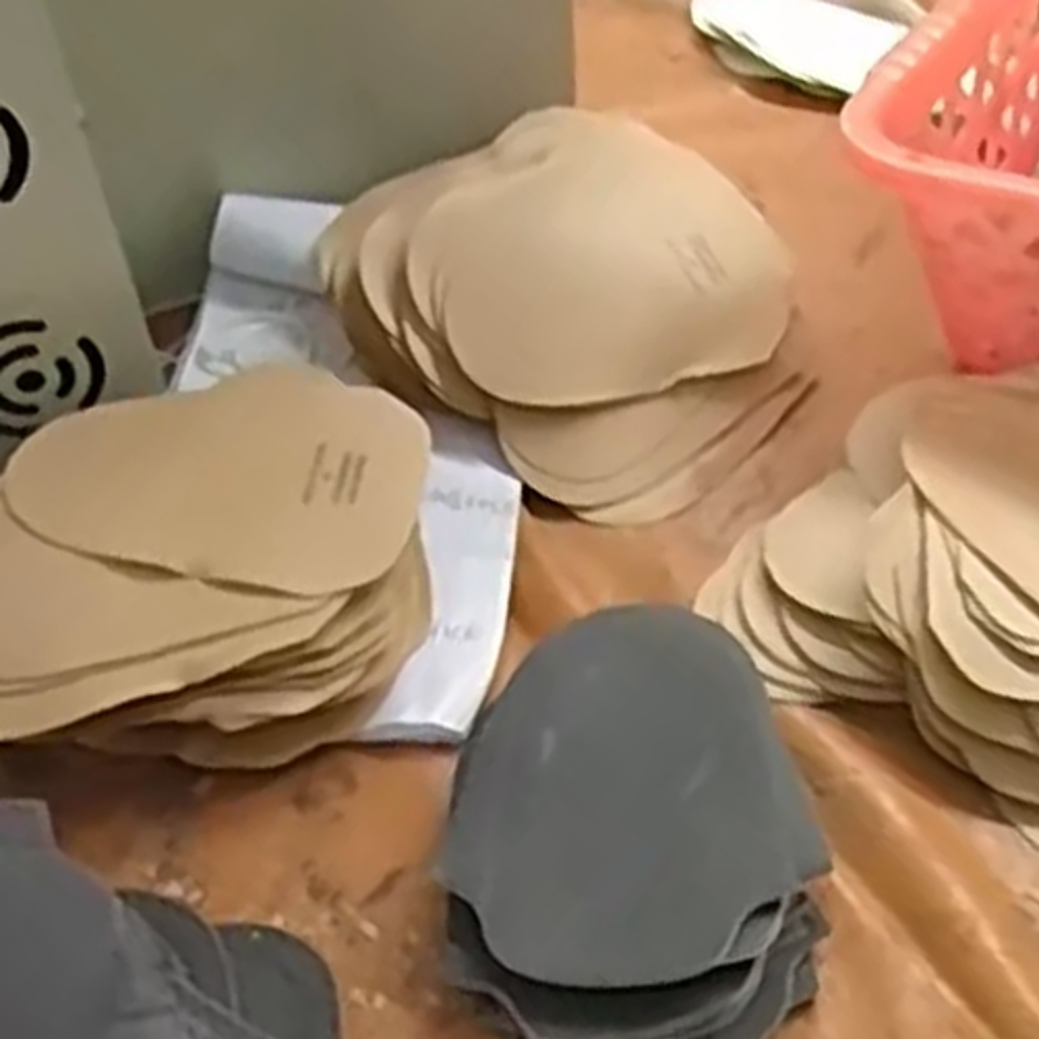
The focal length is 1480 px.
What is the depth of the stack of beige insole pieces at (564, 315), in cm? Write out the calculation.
Edge pixels: (407, 174), (718, 485)
Physical size: about 17.5 cm
Apparent size = sqrt((718 - 407)^2 + (485 - 174)^2) = 440 px
Depth = focal length * physical size / apparent size = 1480 * 17.5 / 440 = 58.9 cm
